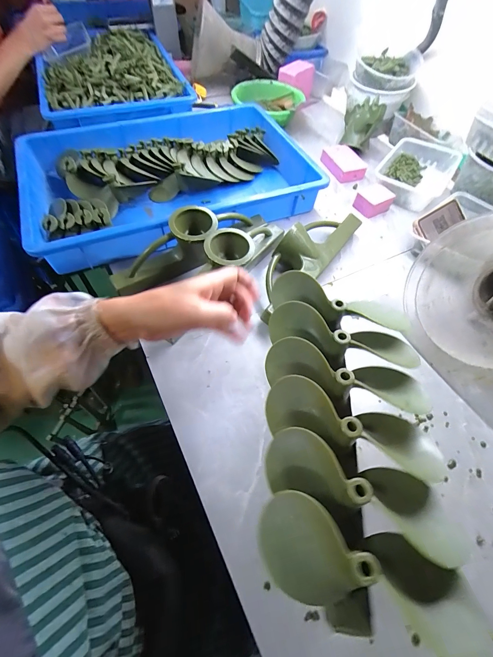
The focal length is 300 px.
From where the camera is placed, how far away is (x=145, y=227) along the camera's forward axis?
50.1 centimetres

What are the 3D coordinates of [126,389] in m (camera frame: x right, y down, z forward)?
(-0.448, 0.227, 1.103)

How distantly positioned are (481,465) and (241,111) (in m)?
0.851

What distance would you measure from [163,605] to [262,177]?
0.787 metres

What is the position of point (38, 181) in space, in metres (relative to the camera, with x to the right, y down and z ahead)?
(-0.448, -0.317, 0.638)

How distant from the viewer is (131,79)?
2.485ft

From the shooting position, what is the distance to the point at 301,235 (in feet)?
1.685

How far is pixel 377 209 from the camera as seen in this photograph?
646mm

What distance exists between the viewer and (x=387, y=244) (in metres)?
0.618

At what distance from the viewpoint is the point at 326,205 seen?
0.680 m

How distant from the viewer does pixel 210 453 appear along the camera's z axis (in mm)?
381

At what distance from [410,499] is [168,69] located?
110.6 centimetres

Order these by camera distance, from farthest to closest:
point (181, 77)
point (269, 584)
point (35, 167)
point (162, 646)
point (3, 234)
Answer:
1. point (3, 234)
2. point (181, 77)
3. point (35, 167)
4. point (162, 646)
5. point (269, 584)

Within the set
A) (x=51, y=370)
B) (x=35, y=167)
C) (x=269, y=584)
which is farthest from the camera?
(x=35, y=167)

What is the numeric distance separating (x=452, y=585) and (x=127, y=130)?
899 millimetres

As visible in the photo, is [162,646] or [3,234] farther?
[3,234]

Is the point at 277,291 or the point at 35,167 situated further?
the point at 35,167

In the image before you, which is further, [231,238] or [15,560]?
[231,238]

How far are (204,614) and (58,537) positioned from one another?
253mm

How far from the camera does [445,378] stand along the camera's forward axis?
461mm

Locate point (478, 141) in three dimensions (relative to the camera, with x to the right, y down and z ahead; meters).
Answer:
(0.489, -0.395, 0.625)

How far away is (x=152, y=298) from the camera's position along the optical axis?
0.958ft

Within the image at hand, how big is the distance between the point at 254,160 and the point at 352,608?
0.799m
